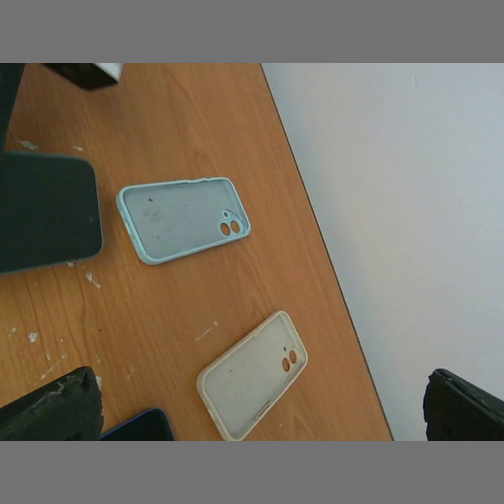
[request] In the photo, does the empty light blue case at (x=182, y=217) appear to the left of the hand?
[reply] Yes
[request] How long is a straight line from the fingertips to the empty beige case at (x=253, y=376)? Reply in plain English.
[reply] I'd put it at 27.1 cm.
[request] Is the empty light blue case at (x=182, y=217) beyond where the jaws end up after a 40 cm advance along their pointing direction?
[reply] No
